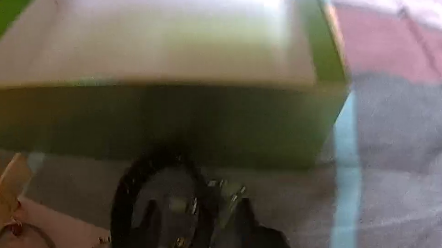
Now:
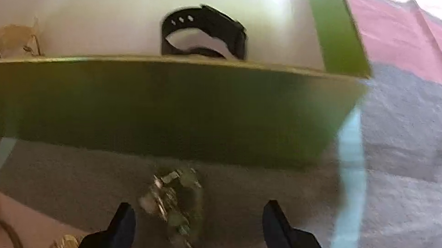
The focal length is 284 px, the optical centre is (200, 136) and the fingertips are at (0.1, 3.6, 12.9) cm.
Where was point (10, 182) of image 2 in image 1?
[40, 191]
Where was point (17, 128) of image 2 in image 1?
[44, 143]
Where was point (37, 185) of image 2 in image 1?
[67, 193]
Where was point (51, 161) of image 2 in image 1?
[79, 171]
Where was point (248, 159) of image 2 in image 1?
[254, 162]
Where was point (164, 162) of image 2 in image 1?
[180, 168]
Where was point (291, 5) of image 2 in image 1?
[288, 23]
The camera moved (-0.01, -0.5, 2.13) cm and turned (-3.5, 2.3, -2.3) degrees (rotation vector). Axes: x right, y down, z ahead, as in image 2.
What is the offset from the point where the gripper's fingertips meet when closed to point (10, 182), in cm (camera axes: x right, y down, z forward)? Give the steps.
Match in image 1: (40, 191)
Lens distortion: too large to triangulate
Estimated depth ~ 13.8 cm
Right of the camera ~ -11.2 cm
Down from the camera ~ 2.7 cm
From the fingertips = (right, down, depth) - fingertips = (-11.2, 2.7, 13.8) - (0.1, 3.6, 12.9) = (-11.3, -0.9, 0.9) cm
Between the fingers? no
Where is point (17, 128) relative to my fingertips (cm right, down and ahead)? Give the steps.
Match in image 1: (44, 143)
Lens distortion: too large to triangulate
Estimated depth ~ 13.8 cm
Right of the camera ~ -10.5 cm
Down from the camera ~ -0.5 cm
From the fingertips = (right, down, depth) - fingertips = (-10.5, -0.5, 13.8) - (0.1, 3.6, 12.9) = (-10.6, -4.1, 0.9) cm
Between the fingers? no
